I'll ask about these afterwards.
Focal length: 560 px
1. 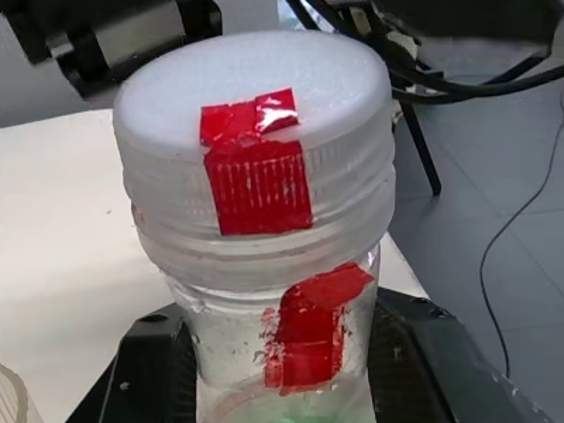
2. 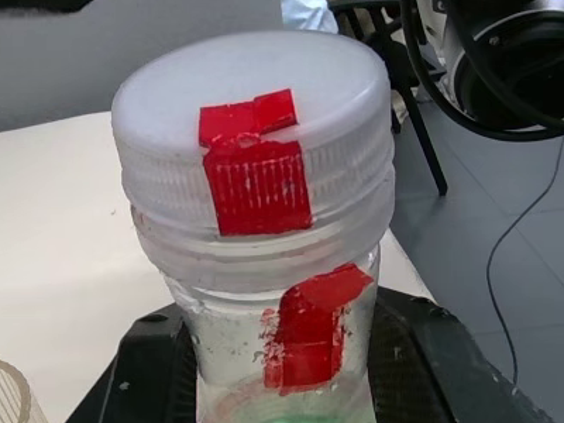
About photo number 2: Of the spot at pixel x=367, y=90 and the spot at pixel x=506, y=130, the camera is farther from the spot at pixel x=506, y=130.
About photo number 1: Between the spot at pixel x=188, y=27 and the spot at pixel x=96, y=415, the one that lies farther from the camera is the spot at pixel x=188, y=27.
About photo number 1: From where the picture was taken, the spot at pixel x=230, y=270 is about 2.6 inches away.
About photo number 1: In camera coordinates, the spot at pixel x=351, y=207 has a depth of 2.6 inches.
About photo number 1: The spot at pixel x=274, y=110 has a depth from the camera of 2.5 inches.
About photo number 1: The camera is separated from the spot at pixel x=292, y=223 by 2.5 inches.
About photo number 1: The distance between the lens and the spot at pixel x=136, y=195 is 2.7 inches.
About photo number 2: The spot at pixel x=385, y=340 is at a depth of 3.2 inches.
